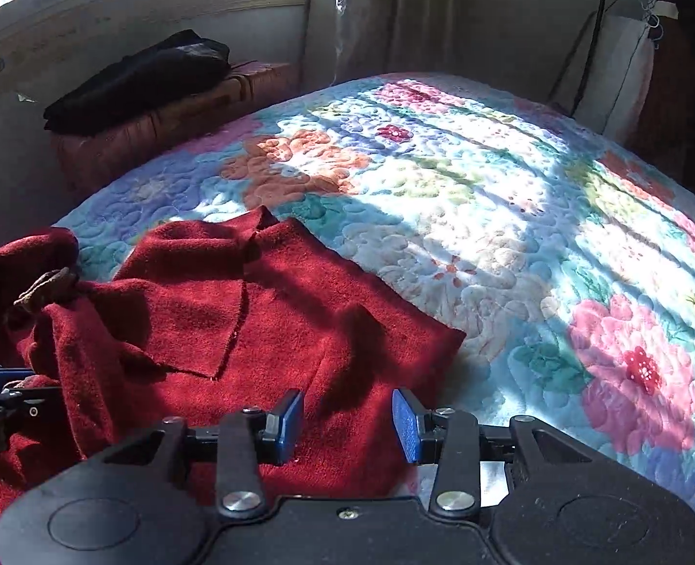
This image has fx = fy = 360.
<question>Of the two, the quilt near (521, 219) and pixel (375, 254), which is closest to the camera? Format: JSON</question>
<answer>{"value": "pixel (375, 254)"}</answer>
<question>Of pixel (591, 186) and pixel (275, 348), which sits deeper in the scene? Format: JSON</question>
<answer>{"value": "pixel (591, 186)"}</answer>
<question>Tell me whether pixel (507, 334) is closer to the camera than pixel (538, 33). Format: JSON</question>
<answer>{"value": true}</answer>
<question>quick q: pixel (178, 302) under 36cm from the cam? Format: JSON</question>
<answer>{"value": true}</answer>
